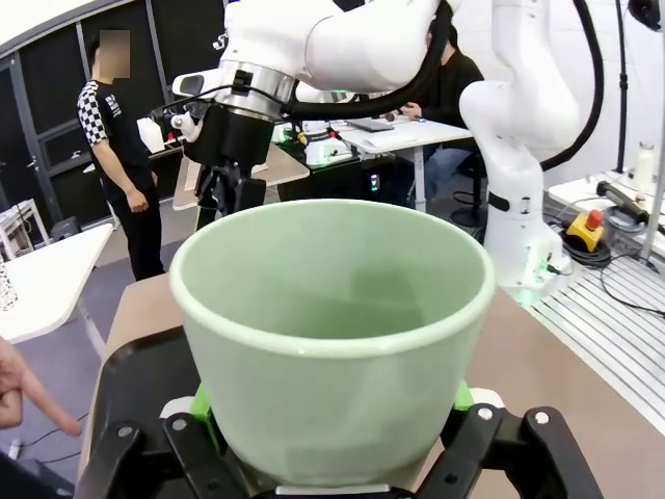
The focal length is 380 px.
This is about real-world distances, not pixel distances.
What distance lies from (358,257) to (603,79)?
2.185 ft

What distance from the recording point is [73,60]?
126.36 inches

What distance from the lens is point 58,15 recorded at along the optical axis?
289.9cm

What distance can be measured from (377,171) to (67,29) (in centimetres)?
400.2

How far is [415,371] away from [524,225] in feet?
2.218

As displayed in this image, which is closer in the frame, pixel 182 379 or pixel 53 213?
pixel 182 379

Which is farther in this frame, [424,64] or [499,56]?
[499,56]

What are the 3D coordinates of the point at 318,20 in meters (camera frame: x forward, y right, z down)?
(0.345, -0.014, -0.250)

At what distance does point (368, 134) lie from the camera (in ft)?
6.333

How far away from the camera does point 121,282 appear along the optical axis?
8.718 feet

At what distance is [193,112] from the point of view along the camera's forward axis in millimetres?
351

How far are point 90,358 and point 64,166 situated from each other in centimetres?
295.4

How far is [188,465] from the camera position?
79 mm

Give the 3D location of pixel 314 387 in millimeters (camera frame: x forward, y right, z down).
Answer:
(67, -3, 24)

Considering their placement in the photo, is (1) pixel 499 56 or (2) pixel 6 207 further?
(2) pixel 6 207

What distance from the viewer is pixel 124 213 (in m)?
1.754

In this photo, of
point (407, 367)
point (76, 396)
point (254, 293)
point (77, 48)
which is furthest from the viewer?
point (77, 48)

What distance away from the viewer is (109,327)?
83.96 inches

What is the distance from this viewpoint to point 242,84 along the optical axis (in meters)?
0.345

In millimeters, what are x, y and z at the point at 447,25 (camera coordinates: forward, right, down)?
(346, 127, -253)

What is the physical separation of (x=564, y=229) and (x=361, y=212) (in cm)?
88.5

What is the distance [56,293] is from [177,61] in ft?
13.122

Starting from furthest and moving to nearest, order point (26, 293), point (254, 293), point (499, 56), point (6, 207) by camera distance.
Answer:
point (6, 207)
point (26, 293)
point (499, 56)
point (254, 293)
